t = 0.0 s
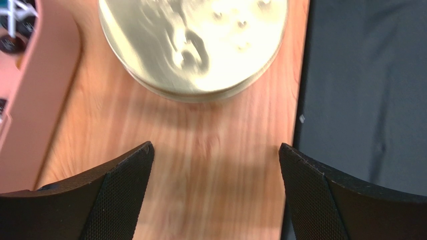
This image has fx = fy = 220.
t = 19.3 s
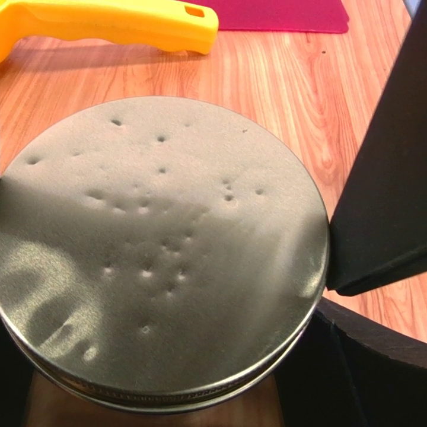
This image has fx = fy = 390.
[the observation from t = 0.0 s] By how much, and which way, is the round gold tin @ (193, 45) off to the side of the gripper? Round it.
left 1 centimeter
